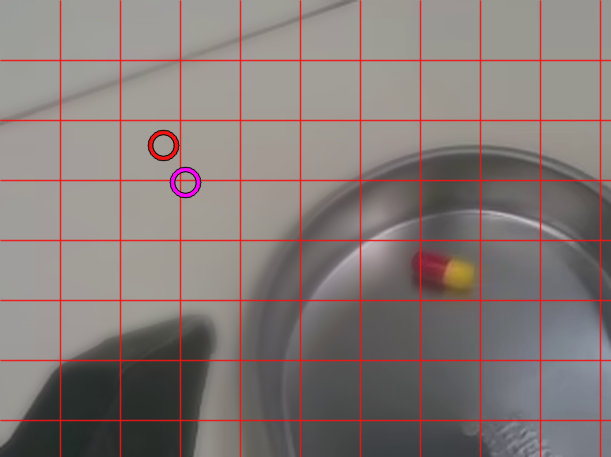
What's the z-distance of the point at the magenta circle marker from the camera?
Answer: About 10.1 inches
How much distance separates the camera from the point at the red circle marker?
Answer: About 10.6 inches
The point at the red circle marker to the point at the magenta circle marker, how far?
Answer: About 0.8 inches
